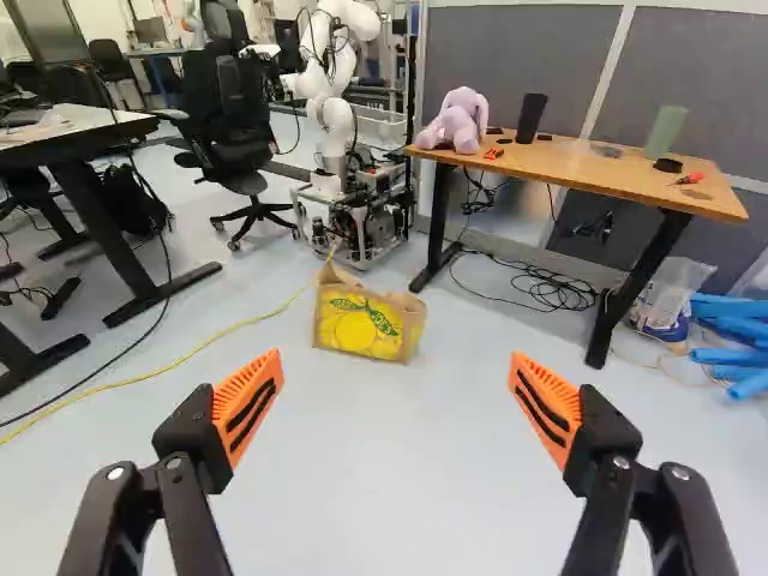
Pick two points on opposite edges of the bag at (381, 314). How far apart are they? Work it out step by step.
Actual size ≈ 43.0 cm
Edge pixels: (317, 303), (424, 322)
Size in the image = √((424 - 317)² + (322 - 303)²) = 109 px
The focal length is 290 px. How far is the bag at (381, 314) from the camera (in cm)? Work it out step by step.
Depth = focal length · actual size / size in the image = 290 · 43.0 / 109 = 114.4 cm
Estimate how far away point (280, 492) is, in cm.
84.6
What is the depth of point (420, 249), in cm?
187.7
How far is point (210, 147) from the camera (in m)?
1.522
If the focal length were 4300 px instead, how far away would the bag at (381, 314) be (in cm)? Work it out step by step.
Depth = focal length · actual size / size in the image = 4300 · 43.0 / 109 = 1696.3 cm
